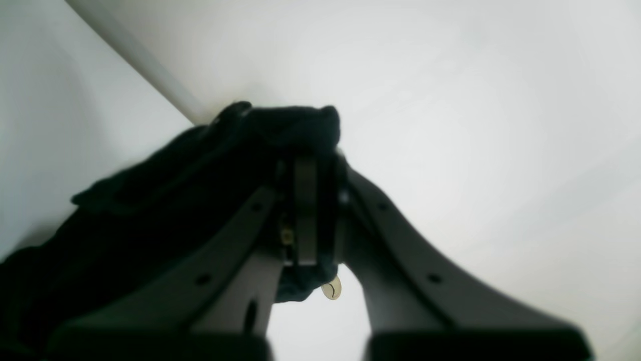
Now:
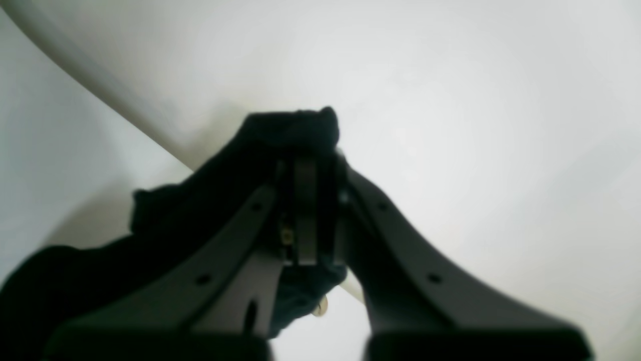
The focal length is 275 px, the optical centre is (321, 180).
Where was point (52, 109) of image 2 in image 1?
[84, 74]
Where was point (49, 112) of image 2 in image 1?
[81, 77]
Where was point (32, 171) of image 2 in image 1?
[62, 134]
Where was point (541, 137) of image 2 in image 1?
[575, 134]
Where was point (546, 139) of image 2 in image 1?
[580, 136]
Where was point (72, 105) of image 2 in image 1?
[104, 72]
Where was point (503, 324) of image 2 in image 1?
on the gripper
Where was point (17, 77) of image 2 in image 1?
[52, 40]
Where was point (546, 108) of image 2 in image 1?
[583, 104]
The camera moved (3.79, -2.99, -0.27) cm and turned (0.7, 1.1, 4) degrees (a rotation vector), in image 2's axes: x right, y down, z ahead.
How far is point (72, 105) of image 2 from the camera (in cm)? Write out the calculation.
In image 1: (104, 72)
Lens distortion: small
Without the rotation = (104, 72) rotated by (-0.7, -1.1, -4) degrees = (89, 90)
Shift in x = 89 − 72 = 17 px
Pixels from centre = 89 − 321 = -232 px
Depth = (focal length × move right − pixels from centre × move ahead) / shift = (275 × 3.79 − (-232) × (-0.27)) / 17 = (1042.25 − 62.64) / 17 = 979.61 / 17 = 57.6 cm
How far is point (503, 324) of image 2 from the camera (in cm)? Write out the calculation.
In image 1: it moves with the camera, so can't triangulate
Depth ≈ 4.6 cm
